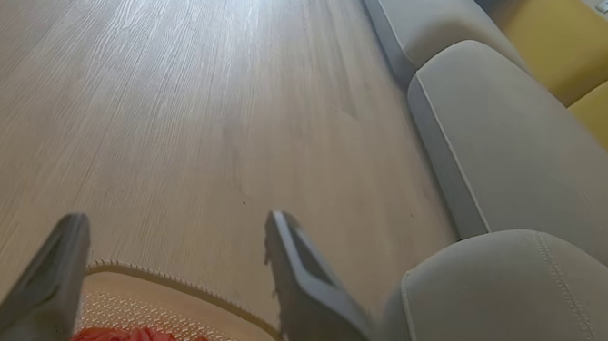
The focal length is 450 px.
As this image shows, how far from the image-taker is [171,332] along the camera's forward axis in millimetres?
505

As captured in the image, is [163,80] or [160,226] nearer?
[160,226]

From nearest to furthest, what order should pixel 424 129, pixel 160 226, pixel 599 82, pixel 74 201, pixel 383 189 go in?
pixel 74 201
pixel 160 226
pixel 383 189
pixel 424 129
pixel 599 82

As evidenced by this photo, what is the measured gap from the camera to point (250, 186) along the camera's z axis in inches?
36.54

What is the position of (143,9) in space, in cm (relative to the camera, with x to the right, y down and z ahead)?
(-40.9, -41.9, 108.4)

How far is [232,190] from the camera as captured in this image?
0.876 meters

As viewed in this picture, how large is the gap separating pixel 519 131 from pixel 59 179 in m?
1.225

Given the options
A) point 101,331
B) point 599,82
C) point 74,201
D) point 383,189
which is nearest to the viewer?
point 101,331

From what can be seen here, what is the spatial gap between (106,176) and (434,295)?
559 millimetres

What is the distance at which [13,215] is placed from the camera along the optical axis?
52.9cm

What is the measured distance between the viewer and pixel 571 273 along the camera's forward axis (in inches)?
27.06

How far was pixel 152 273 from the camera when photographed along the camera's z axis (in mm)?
439

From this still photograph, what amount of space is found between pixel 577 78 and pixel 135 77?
71.18 inches

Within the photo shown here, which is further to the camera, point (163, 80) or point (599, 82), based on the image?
point (599, 82)

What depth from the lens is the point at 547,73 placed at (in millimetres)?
2118

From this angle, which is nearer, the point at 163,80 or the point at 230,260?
the point at 230,260

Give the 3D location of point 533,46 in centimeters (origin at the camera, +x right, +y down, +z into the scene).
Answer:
(99.1, -55.4, 226.5)

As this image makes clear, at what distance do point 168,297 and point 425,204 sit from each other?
3.565 feet

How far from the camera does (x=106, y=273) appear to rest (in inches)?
16.61

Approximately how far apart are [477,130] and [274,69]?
639 mm

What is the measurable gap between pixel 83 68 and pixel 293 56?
0.829 metres

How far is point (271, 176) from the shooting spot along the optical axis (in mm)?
1000

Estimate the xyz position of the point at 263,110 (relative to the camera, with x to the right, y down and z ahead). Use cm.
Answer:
(-10.8, -15.6, 115.9)
